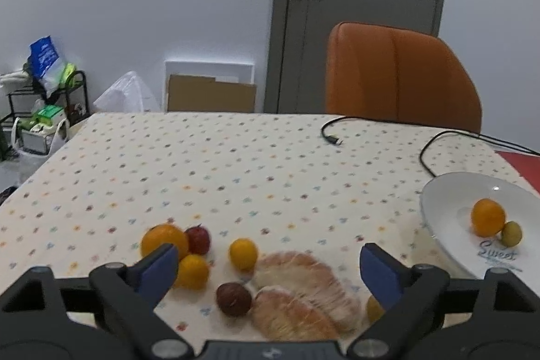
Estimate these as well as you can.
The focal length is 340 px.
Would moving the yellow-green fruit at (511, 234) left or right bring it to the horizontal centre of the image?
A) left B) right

A

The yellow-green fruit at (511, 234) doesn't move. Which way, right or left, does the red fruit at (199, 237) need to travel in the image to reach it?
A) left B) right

B

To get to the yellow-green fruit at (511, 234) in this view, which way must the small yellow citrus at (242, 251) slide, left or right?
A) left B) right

B

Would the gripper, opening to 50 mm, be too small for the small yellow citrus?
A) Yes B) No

B

